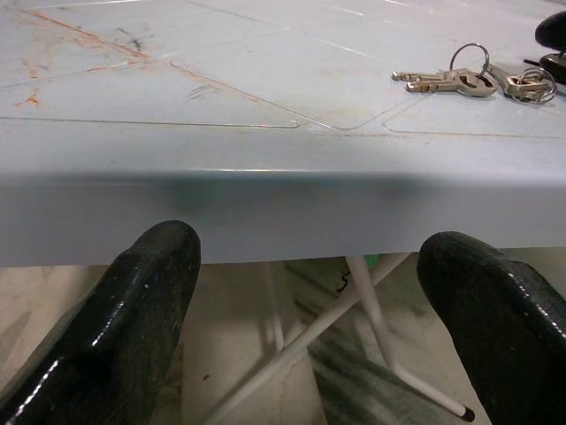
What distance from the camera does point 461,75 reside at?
20.3 cm

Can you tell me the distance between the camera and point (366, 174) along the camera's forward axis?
0.417 feet

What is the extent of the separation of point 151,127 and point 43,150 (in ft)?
0.115

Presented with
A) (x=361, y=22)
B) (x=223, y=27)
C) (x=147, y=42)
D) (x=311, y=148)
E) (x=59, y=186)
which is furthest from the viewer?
(x=361, y=22)

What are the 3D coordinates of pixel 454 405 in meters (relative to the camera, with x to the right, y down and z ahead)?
(0.354, 0.405, 0.755)

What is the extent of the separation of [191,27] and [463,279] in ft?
0.722

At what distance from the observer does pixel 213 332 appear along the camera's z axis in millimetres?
825

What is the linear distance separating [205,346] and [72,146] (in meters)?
0.769

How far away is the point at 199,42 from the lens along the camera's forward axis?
0.677ft

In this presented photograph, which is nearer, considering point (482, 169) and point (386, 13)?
point (482, 169)

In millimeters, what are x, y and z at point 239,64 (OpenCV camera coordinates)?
(-25, -79, 190)

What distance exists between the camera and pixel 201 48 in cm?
20.1

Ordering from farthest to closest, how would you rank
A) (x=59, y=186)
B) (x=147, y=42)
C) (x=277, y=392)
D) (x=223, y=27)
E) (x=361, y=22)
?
(x=277, y=392), (x=361, y=22), (x=223, y=27), (x=147, y=42), (x=59, y=186)

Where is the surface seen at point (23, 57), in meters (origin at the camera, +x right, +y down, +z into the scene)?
(-0.119, -0.070, 0.161)

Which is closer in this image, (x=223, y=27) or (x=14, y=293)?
(x=223, y=27)

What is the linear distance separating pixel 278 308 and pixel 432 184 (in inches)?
29.58

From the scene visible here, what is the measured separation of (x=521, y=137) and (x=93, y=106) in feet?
0.610

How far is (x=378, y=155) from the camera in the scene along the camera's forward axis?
0.137 m

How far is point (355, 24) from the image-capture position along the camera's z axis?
29.3 centimetres

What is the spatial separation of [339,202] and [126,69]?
0.391 ft

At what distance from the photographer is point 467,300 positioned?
0.259ft

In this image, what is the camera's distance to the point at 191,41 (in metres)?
0.207

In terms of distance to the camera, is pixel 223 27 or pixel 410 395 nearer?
pixel 223 27
